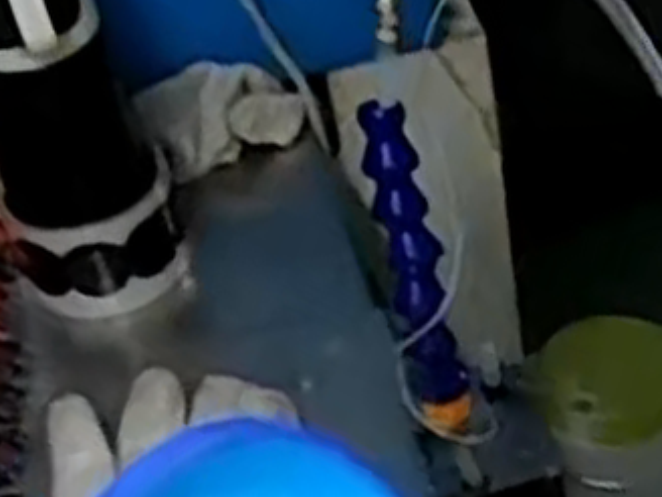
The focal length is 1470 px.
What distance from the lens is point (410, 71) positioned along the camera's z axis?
884 mm

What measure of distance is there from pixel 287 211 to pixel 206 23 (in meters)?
0.113

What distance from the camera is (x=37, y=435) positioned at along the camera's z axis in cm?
70.8

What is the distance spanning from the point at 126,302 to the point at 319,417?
0.137m

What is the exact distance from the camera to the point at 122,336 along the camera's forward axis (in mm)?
771

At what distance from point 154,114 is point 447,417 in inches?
10.33

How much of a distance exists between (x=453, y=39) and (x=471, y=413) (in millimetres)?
289

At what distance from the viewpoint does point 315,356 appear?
0.746 meters

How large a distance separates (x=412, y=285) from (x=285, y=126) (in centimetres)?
23.1

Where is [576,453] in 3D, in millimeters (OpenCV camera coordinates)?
(123, 104, 731)

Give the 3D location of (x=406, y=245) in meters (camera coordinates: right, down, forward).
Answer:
(0.034, -0.001, 0.651)

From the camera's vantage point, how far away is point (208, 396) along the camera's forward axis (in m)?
0.687

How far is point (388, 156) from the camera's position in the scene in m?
0.636

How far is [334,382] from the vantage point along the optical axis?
0.719 m

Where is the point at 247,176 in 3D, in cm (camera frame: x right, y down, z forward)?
(-4.5, -4.0, 85.0)

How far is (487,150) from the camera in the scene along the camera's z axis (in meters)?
0.939

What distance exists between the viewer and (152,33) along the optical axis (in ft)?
2.790

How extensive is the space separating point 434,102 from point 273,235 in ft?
0.494
